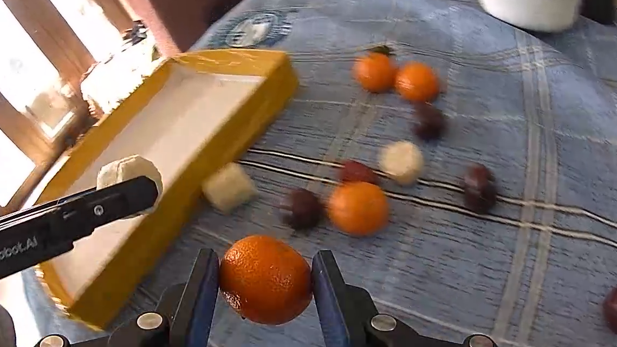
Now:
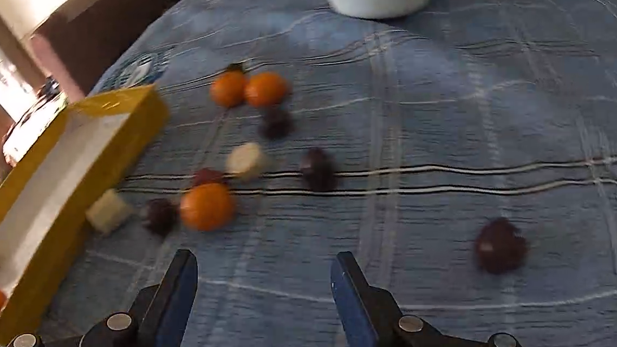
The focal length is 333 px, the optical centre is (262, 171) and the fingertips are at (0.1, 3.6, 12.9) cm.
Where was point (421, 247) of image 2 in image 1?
[563, 293]
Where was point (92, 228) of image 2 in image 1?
[208, 203]
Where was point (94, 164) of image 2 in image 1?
[218, 131]
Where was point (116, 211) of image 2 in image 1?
[239, 189]
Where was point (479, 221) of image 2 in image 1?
[611, 276]
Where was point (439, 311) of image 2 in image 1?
out of view
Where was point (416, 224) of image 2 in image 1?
[562, 269]
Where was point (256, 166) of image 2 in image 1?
[414, 170]
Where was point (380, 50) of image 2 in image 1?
[533, 66]
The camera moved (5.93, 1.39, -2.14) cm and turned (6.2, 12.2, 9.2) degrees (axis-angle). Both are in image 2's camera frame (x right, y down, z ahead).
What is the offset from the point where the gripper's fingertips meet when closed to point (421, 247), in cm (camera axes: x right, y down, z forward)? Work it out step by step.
Same point in image 1: (563, 293)
Lens distortion: too large to triangulate
Depth by eye ≈ 16.4 cm
Right of the camera ≈ 8.7 cm
Down from the camera ≈ 4.1 cm
From the fingertips = (right, down, depth) - fingertips = (8.7, 4.1, 16.4) - (0.1, 3.6, 12.9) = (8.6, 0.5, 3.5) cm
Between the fingers? no
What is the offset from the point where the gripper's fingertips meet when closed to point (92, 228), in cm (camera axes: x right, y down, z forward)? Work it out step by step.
Same point in image 1: (208, 203)
Lens distortion: too large to triangulate
Depth by eye ≈ 27.9 cm
Right of the camera ≈ -15.8 cm
Down from the camera ≈ 5.2 cm
From the fingertips = (right, down, depth) - fingertips = (-15.8, 5.2, 27.9) - (0.1, 3.6, 12.9) = (-15.9, 1.6, 15.0) cm
Between the fingers? no
